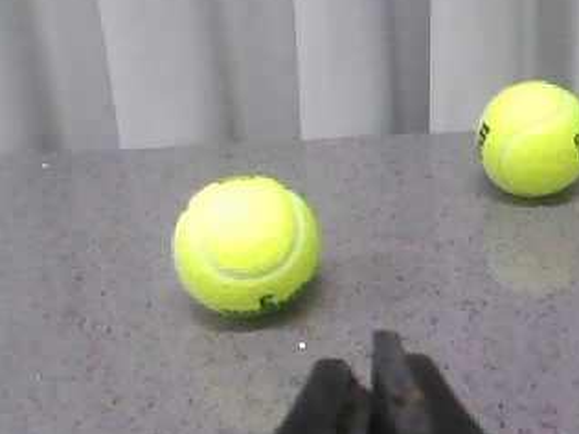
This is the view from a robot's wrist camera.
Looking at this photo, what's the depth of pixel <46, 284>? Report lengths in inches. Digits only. 19.1
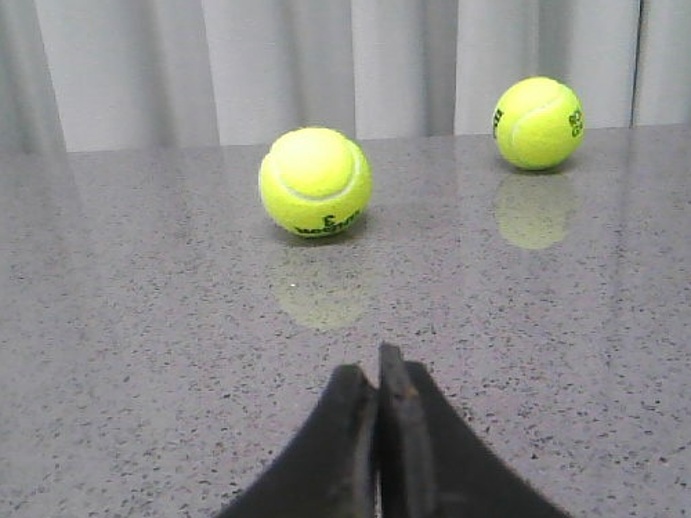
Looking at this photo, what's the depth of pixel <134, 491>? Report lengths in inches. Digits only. 9.1
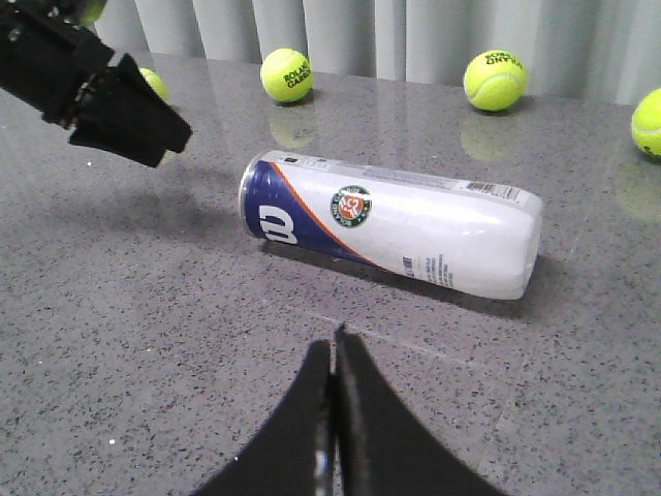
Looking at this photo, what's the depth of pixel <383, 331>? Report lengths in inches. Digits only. 12.9
